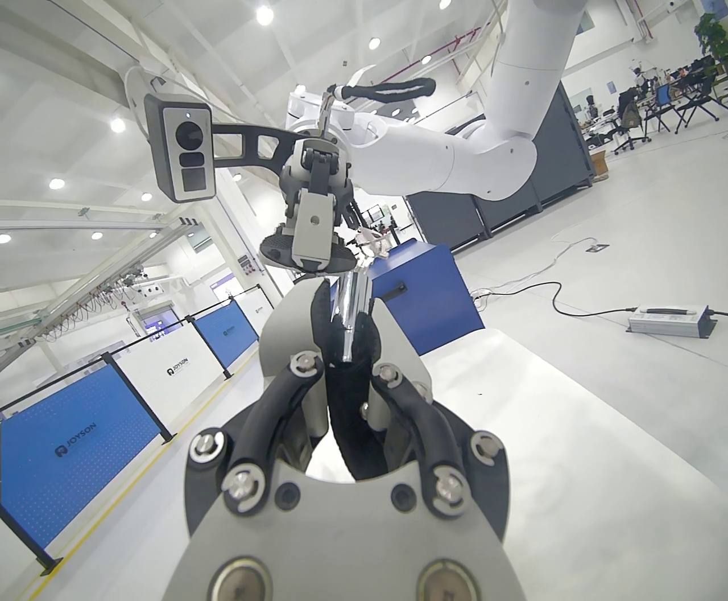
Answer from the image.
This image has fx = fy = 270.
The surface at (199, 123) or the surface at (143, 497), farther from camera? Reply in plain English.
Answer: Looks like the surface at (143, 497).
I need to know which is nearer the camera, the surface at (576, 572) or the surface at (603, 267). Reply in plain English.
Answer: Looks like the surface at (576, 572).
Depth check: which is nearer the camera, the surface at (356, 118) or the surface at (336, 375)? Reply in plain English.
Answer: the surface at (336, 375)
How distant is the surface at (199, 123) from the surface at (356, 118)? Reply in plain English.
Answer: approx 19.6 centimeters
In the actual world, the surface at (576, 572) is how far from the surface at (603, 267)? Reply in plain English.
Answer: 223.0 centimeters
Find the distance between the surface at (373, 342) and the camera. Reply in plain English.
Answer: 11.1 centimeters from the camera.
